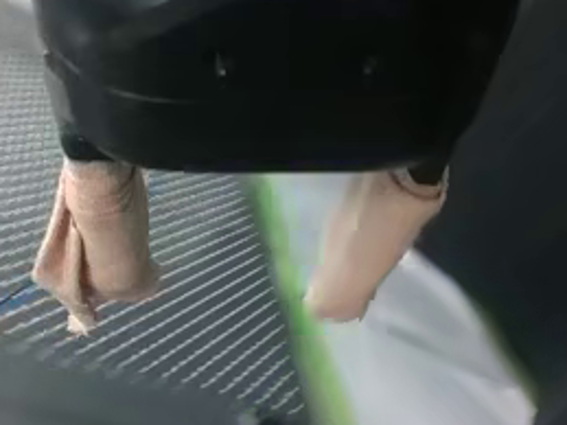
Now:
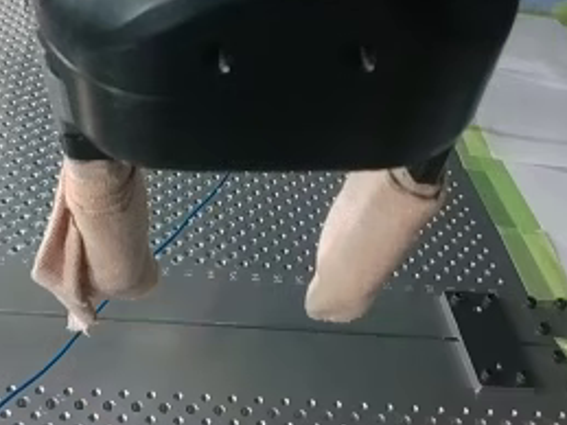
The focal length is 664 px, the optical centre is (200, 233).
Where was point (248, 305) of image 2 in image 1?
[52, 389]
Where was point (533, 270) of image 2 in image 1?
[321, 405]
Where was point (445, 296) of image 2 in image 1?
[246, 416]
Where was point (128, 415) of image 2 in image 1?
out of view
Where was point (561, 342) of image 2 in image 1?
out of view
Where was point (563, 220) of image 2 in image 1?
[347, 362]
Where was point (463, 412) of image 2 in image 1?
out of view
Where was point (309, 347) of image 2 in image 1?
out of view
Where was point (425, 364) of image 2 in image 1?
out of view
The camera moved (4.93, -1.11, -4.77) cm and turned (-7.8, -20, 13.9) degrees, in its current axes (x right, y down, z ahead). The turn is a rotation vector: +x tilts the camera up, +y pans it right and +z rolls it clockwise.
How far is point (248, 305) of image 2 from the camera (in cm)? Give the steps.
Match in image 1: (52, 389)
Lens distortion: small
Without the rotation = (52, 389) rotated by (7.8, 20, -13.9) degrees = (315, 297)
Disparity in x = 315 - 248 = 67 px
Pixels from centre = 315 - 200 = 115 px
Depth = (focal length * move right - pixels from centre * move ahead) / disparity = (664 * 4.93 - 115 * (-4.77)) / 67 = (3273.52 - (-548.55)) / 67 = 3822.07 / 67 = 57.0 cm
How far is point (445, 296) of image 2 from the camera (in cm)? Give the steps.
Match in image 1: (246, 416)
Lens distortion: small
Without the rotation = (246, 416) rotated by (7.8, 20, -13.9) degrees = (525, 288)
Disparity in x = 525 - 445 = 80 px
Pixels from centre = 525 - 200 = 325 px
Depth = (focal length * move right - pixels from centre * move ahead) / disparity = (664 * 4.93 - 325 * (-4.77)) / 80 = (3273.52 - (-1550.25)) / 80 = 4823.77 / 80 = 60.3 cm
